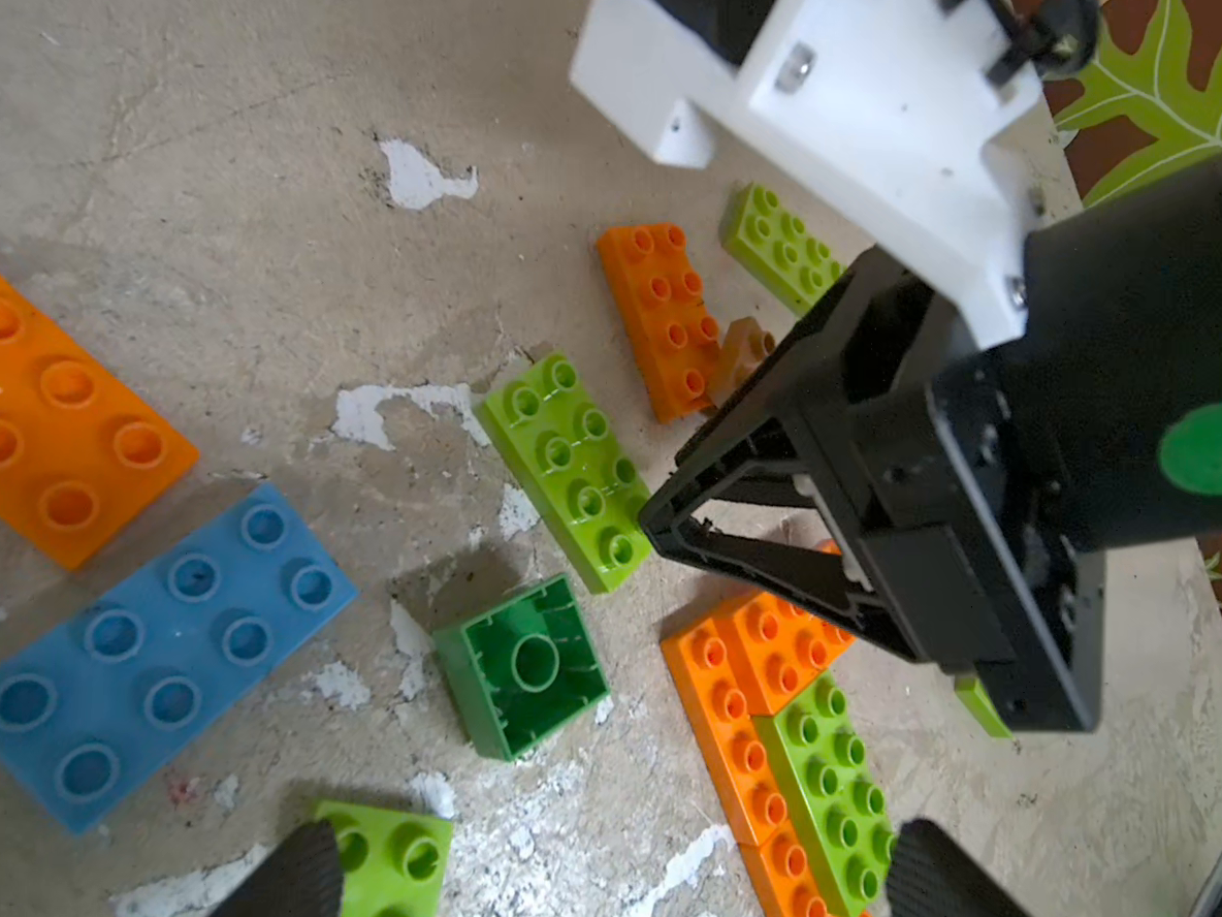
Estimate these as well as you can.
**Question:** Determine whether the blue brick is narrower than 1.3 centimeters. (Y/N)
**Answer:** N.

